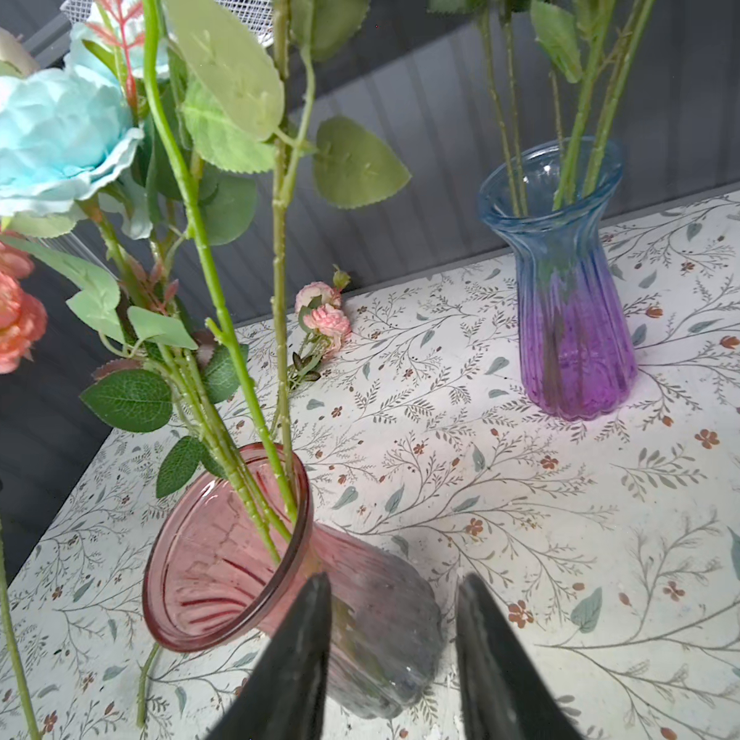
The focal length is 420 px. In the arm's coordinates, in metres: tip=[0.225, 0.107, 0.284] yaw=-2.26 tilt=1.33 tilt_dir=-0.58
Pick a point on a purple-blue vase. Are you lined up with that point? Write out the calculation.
Purple-blue vase: at (573, 335)
Going straight down, the gripper lands: below the image
Gap right in the image: about 0.094 m
Gap up in the image: about 0.227 m
Image right, in the arm's axes = (cos(yaw), sin(yaw)) = (cos(-2.26), sin(-2.26)) = (-0.636, -0.772)
Image up, in the arm's axes = (-sin(yaw), cos(yaw)) = (0.772, -0.636)
Move = gap right * image right + gap up * image up = 0.094 * (-0.636, -0.772) + 0.227 * (0.772, -0.636) = (0.115, -0.217) m
New position = tip + move = (0.225, 0.107) + (0.115, -0.217) = (0.340, -0.110) m
Distance to move = sqrt(0.115^2 + (-0.217)^2) = 0.246 m
Lined up (within 0.02 m)? 0.246 >= 0.02, so no
